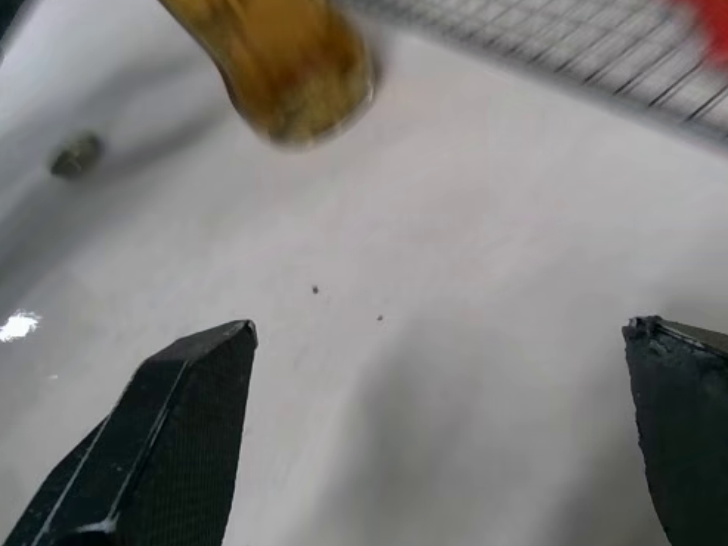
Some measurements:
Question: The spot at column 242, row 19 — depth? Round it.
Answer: 18 centimetres.

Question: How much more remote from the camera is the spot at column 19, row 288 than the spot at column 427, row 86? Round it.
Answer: 4 centimetres.

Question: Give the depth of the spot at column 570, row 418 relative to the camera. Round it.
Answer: 11 centimetres.

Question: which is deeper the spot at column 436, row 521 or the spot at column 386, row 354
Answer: The spot at column 386, row 354.

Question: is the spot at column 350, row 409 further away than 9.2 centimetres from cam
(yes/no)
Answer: Yes.

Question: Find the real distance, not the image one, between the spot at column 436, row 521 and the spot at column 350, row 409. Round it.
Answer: 3 centimetres.

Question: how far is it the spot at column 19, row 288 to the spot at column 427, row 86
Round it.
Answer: 19 centimetres.

